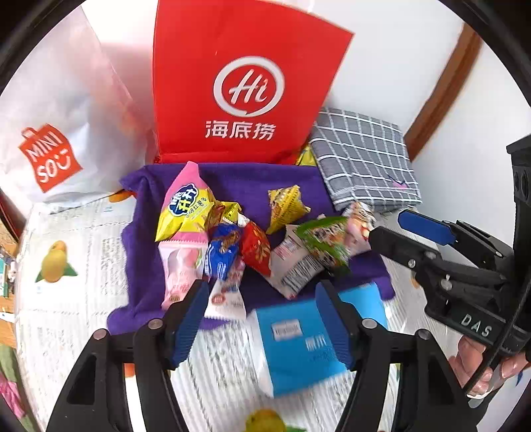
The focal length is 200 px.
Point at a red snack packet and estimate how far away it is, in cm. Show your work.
Position in the image: (257, 248)
Edge pixels: (255, 224), (255, 270)
Apparent size = 270 - 224 = 46 px
True size: about 5.2 cm
Distance = focal length * true size / apparent size = 200 * 5.2 / 46 = 22.6 cm
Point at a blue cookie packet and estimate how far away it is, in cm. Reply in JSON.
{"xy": [222, 249], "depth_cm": 20.1}
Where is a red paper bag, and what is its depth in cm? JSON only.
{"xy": [246, 96], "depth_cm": 20.6}
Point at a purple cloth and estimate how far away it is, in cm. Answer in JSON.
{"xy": [242, 183], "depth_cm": 30.6}
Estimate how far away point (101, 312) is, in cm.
17.0
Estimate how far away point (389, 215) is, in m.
0.387
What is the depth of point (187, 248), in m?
0.198
